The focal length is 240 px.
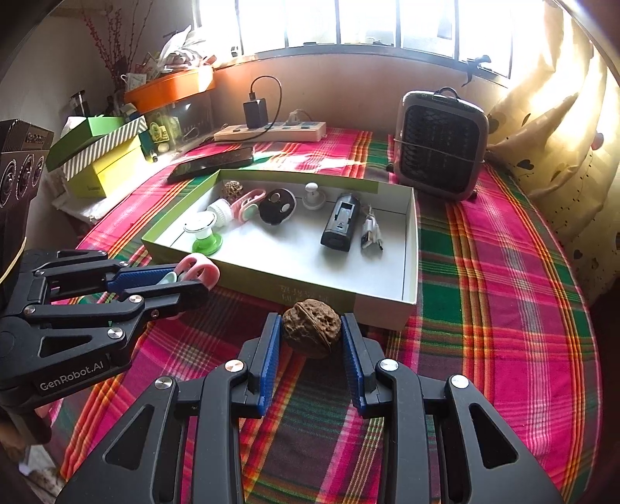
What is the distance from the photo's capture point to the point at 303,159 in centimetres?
35.9

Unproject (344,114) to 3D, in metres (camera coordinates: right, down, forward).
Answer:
(0.091, -0.360, 0.507)

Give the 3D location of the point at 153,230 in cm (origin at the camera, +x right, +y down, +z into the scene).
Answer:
(-15.5, -3.0, 20.2)

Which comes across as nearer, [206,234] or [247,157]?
[206,234]

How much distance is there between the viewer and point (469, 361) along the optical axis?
133mm

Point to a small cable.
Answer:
[371, 235]

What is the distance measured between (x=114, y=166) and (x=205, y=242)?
424 millimetres

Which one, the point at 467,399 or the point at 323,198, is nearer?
the point at 467,399

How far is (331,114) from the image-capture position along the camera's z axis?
517mm

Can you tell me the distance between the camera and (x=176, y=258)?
0.185 m

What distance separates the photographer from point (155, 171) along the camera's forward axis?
429 mm

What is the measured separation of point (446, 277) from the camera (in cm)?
18.7

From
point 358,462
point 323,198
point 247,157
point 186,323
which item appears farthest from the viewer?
point 247,157

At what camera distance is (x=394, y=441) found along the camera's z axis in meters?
0.045

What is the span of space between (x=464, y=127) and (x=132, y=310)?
1.081ft

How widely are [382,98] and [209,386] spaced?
1.972 ft

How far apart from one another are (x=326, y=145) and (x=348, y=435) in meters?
0.442

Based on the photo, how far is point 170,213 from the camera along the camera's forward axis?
222mm
